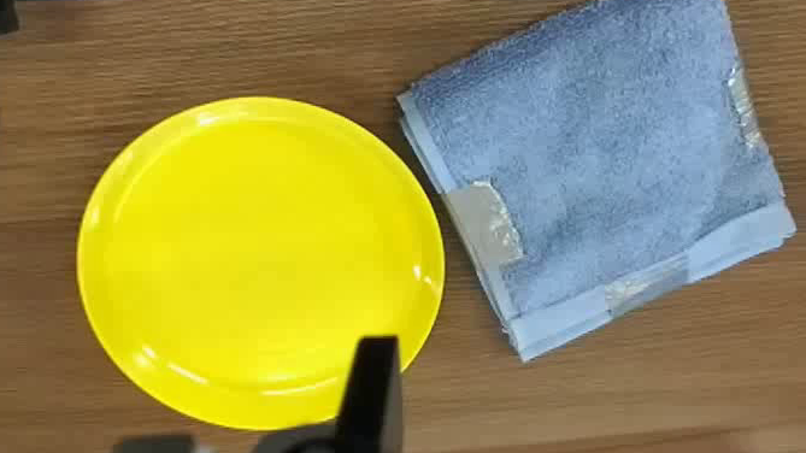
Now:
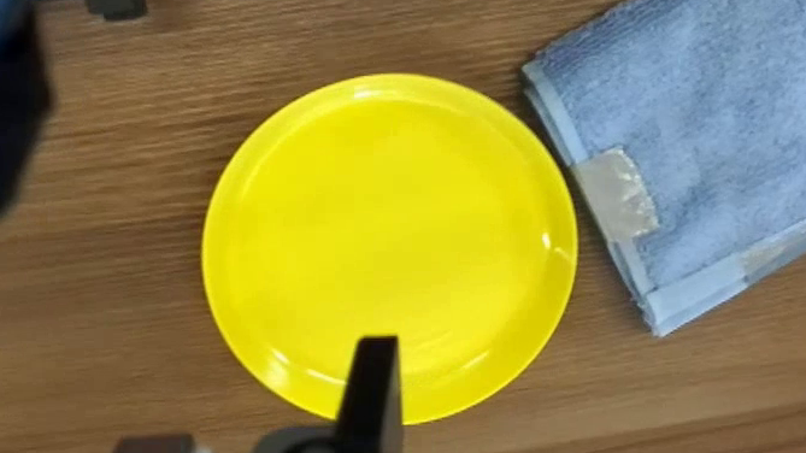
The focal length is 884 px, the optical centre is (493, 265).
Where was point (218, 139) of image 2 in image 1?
[101, 147]
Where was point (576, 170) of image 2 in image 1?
[445, 198]
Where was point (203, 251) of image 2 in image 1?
[78, 255]
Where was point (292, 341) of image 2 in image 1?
[165, 344]
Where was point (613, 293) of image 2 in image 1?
[481, 316]
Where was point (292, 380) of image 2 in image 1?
[163, 380]
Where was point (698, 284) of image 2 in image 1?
[562, 314]
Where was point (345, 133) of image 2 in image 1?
[222, 149]
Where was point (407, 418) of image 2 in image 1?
[278, 422]
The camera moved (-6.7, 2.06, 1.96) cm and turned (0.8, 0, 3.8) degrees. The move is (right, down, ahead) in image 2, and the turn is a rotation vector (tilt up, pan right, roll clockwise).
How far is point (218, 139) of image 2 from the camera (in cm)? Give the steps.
Match in image 1: (101, 147)
Lens distortion: small
Corrected for the turn = (101, 147) rotated by (-0.8, 0, -3.8) degrees = (95, 186)
Parallax in x = 95 - 218 = -123 px
Pixels from centre = 95 - 493 = -398 px
Depth = (focal length × move right - pixels from centre × move ahead) / parallax = (884 × (-6.7) - (-398) × 1.96) / (-123) = (-5922.8 - (-780.08)) / (-123) = -5142.72 / (-123) = 41.8 cm
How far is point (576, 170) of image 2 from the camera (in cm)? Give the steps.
Match in image 1: (445, 198)
Lens distortion: small
Corrected for the turn = (445, 198) rotated by (-0.8, 0, -3.8) degrees = (441, 214)
Parallax in x = 441 - 576 = -135 px
Pixels from centre = 441 - 493 = -52 px
Depth = (focal length × move right - pixels from centre × move ahead) / parallax = (884 × (-6.7) - (-52) × 1.96) / (-135) = (-5922.8 - (-101.92)) / (-135) = -5820.88 / (-135) = 43.1 cm
